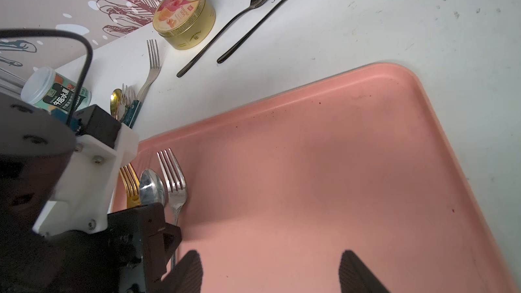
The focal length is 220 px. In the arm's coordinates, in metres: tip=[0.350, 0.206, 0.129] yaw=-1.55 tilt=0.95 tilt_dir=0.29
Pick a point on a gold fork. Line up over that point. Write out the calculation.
Gold fork: pixel (128, 175)
Going straight down, the gripper lands at: (315, 255)
Gap right in the picture ≈ -0.240 m
Gap up in the picture ≈ 0.086 m
Picture right, in the arm's axes = (cos(yaw), sin(yaw)) = (cos(-1.55), sin(-1.55)) = (0.021, -1.000)
Picture up, in the arm's axes = (-sin(yaw), cos(yaw)) = (1.000, 0.021)
Move = gap right × picture right + gap up × picture up = -0.240 × (0.021, -1.000) + 0.086 × (1.000, 0.021) = (0.081, 0.242) m
Target = tip + move = (0.350, 0.206) + (0.081, 0.242) = (0.431, 0.448) m
Length of the move = √(0.081² + 0.242²) = 0.255 m
Already lined up (within 0.02 m)? 0.255 ≥ 0.02, so no
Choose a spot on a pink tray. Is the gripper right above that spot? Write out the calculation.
Pink tray: pixel (321, 171)
Going straight down, the gripper lands at: (315, 255)
Gap right in the picture ≈ 0.011 m
Gap up in the picture ≈ 0.071 m
Picture right, in the arm's axes = (cos(yaw), sin(yaw)) = (cos(-1.55), sin(-1.55)) = (0.021, -1.000)
Picture up, in the arm's axes = (-sin(yaw), cos(yaw)) = (1.000, 0.021)
Move = gap right × picture right + gap up × picture up = 0.011 × (0.021, -1.000) + 0.071 × (1.000, 0.021) = (0.071, -0.010) m
Target = tip + move = (0.350, 0.206) + (0.071, -0.010) = (0.421, 0.196) m
Length of the move = √(0.071² + (-0.010)²) = 0.072 m
Lined up (within 0.02 m)? 0.072 ≥ 0.02, so no
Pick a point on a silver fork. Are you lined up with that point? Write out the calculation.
Silver fork: pixel (172, 171)
Going straight down, the gripper lands at: (315, 255)
Gap right in the picture ≈ -0.174 m
Gap up in the picture ≈ 0.087 m
Picture right, in the arm's axes = (cos(yaw), sin(yaw)) = (cos(-1.55), sin(-1.55)) = (0.021, -1.000)
Picture up, in the arm's axes = (-sin(yaw), cos(yaw)) = (1.000, 0.021)
Move = gap right × picture right + gap up × picture up = -0.174 × (0.021, -1.000) + 0.087 × (1.000, 0.021) = (0.083, 0.176) m
Target = tip + move = (0.350, 0.206) + (0.083, 0.176) = (0.433, 0.382) m
Length of the move = √(0.083² + 0.176²) = 0.195 m
Lined up (within 0.02 m)? 0.195 ≥ 0.02, so no
